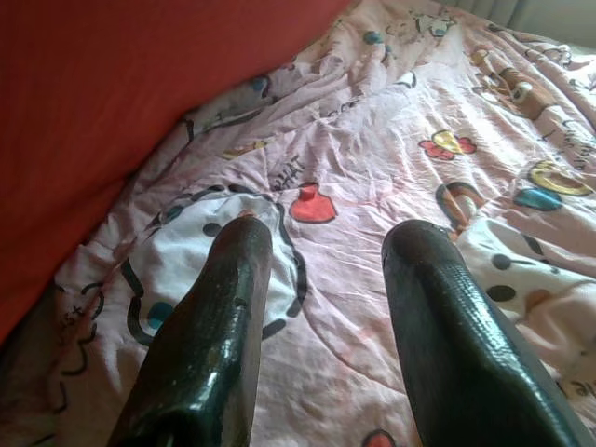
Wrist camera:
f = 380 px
The surface at 378,137 has a depth from the camera of 0.572 m.
The z-distance from the camera to the surface at 523,307 is 0.348 m.
The camera's distance to the surface at 331,414 comes out to 0.295 m.
Judging by eye, the surface at 348,353 is 0.328 m from the camera.
Of the surface at 302,397 and the surface at 355,305, the shallower in depth is the surface at 302,397.
